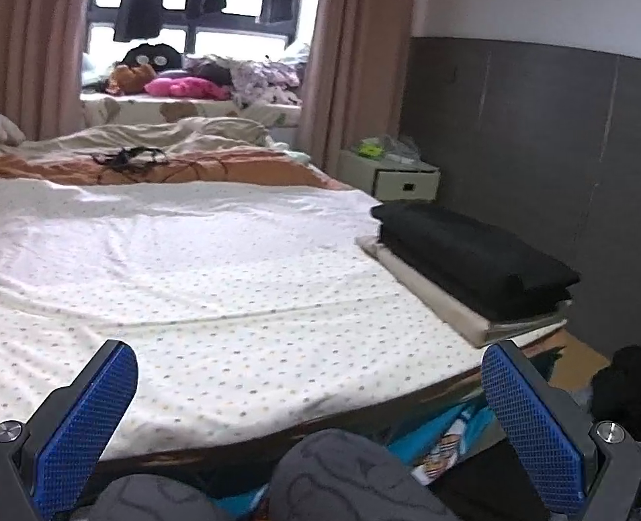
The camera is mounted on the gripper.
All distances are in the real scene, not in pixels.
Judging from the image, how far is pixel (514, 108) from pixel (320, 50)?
about 1.02 meters
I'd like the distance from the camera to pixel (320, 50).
about 1.95 meters
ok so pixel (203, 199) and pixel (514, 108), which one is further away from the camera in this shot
pixel (514, 108)
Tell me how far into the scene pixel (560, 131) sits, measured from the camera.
about 1.49 meters
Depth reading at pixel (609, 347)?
about 1.36 meters
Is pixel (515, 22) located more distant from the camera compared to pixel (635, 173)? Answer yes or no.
yes
